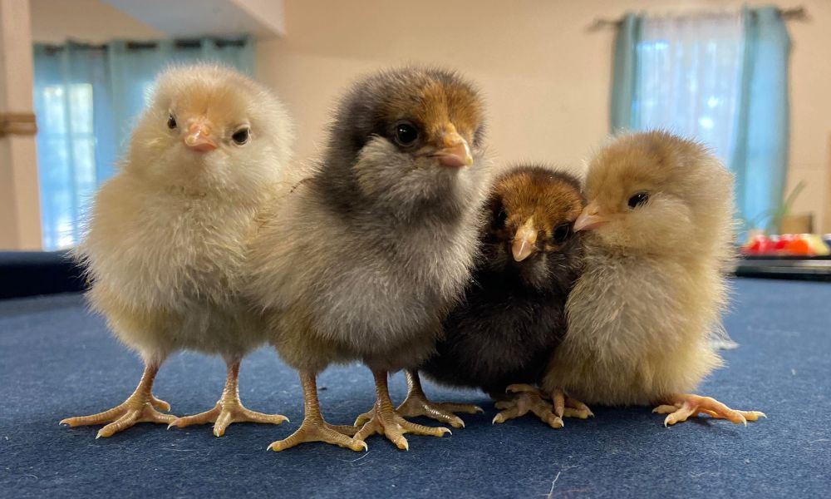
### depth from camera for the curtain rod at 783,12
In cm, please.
about 391 centimetres

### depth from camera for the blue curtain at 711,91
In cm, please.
about 395 centimetres

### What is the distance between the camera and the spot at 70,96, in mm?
about 4170 millimetres

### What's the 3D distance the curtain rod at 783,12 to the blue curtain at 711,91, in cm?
about 56 centimetres

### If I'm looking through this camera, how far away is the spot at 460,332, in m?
about 1.29 metres

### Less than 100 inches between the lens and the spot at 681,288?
yes

